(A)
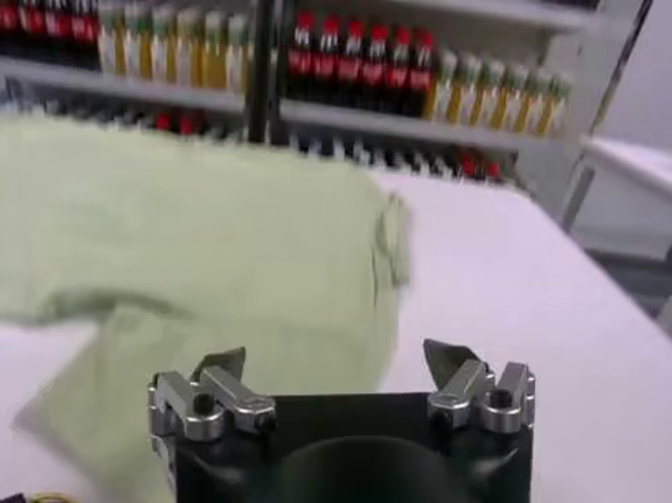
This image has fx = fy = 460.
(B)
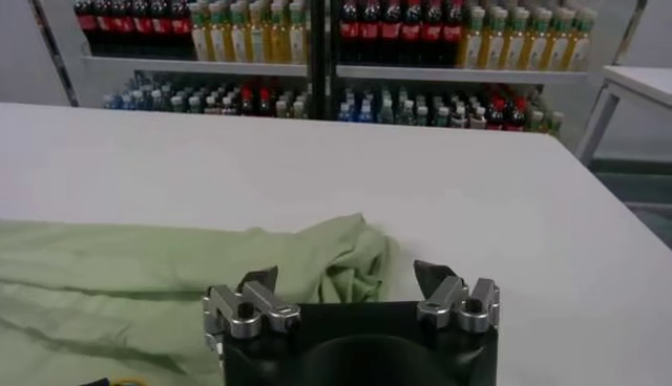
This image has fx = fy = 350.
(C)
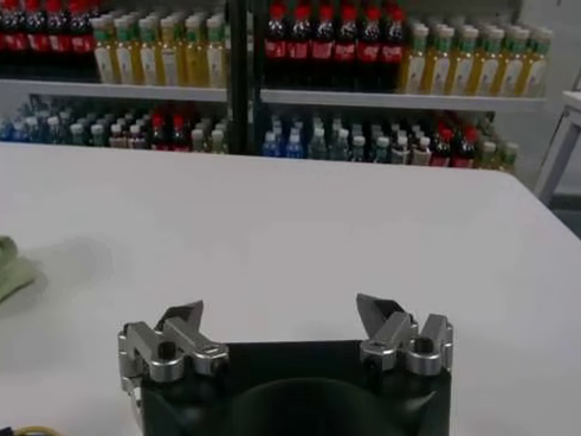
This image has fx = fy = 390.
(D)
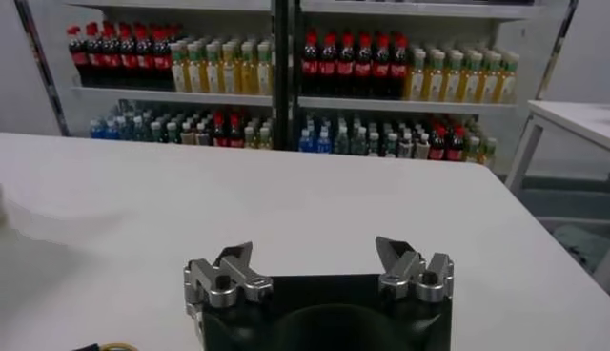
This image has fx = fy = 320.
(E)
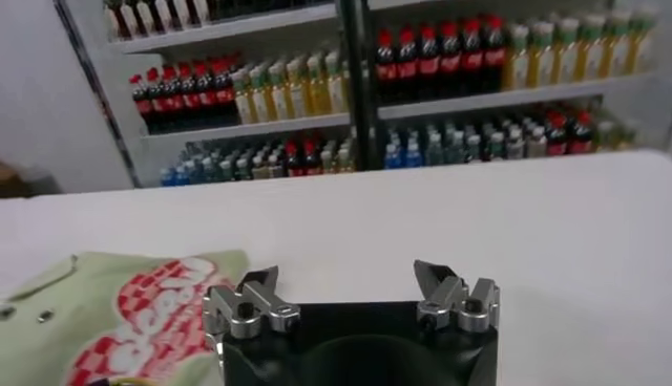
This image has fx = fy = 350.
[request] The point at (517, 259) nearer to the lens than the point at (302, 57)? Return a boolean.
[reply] True
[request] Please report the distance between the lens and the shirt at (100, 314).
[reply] Along the camera's viewing axis, the shirt at (100, 314) is 38 cm out.
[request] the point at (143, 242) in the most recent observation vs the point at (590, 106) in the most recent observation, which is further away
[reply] Of the pair the point at (143, 242) in the most recent observation and the point at (590, 106) in the most recent observation, the one farther out is the point at (590, 106) in the most recent observation.
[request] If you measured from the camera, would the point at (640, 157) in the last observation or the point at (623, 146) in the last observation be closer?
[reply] In the depth comparison of the point at (640, 157) in the last observation and the point at (623, 146) in the last observation, the closer one is the point at (640, 157) in the last observation.
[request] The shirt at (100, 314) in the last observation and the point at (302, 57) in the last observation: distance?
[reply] The actual distance between the shirt at (100, 314) in the last observation and the point at (302, 57) in the last observation is close to 119 cm.
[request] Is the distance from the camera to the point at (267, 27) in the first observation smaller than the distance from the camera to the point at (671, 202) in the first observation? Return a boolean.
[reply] False
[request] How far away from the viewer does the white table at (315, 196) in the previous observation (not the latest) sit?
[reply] The z-distance from the camera to the white table at (315, 196) in the previous observation (not the latest) is 52 cm.
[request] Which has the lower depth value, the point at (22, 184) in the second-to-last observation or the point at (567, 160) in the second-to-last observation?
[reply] Looking at the point at (22, 184) in the second-to-last observation and the point at (567, 160) in the second-to-last observation, the camera sits closer to the point at (22, 184) in the second-to-last observation.
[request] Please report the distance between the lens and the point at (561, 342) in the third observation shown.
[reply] The scene depth at the point at (561, 342) in the third observation shown is 33 cm.
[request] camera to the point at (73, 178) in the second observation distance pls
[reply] The camera sees the point at (73, 178) in the second observation at a depth of 47 cm.
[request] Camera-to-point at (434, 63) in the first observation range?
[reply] The point at (434, 63) in the first observation appears at a camera distance of 130 cm.
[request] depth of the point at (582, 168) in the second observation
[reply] The distance from the camera to the point at (582, 168) in the second observation is 52 cm.
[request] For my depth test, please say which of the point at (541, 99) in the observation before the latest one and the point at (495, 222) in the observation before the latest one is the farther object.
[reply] Depth comparison of the point at (541, 99) in the observation before the latest one and the point at (495, 222) in the observation before the latest one: the farther is the point at (541, 99) in the observation before the latest one.
